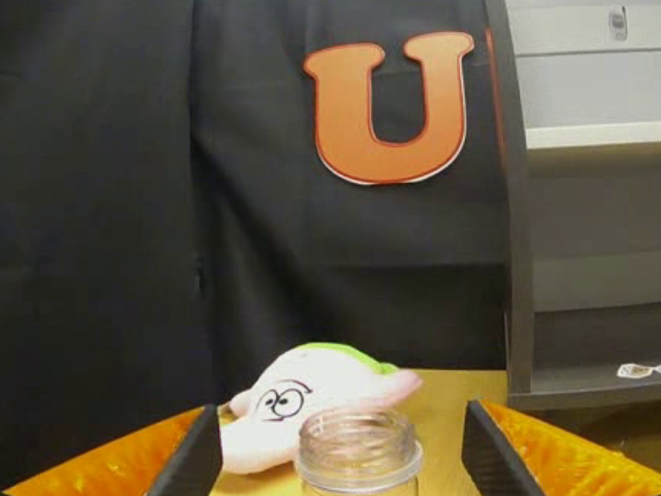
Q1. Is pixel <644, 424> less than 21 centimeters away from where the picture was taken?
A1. nope

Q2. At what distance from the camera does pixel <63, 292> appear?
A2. 75 centimeters

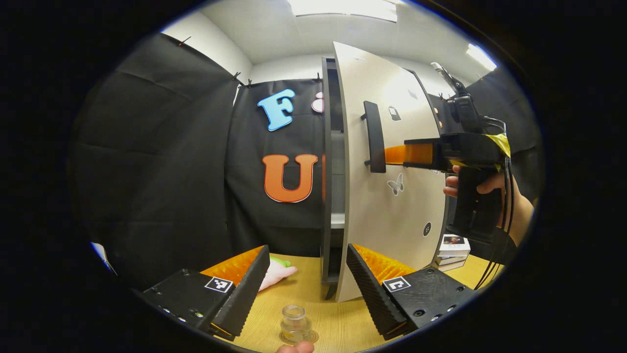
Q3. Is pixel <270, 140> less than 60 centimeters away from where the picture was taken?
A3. nope

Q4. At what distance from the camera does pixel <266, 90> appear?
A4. 93 centimeters

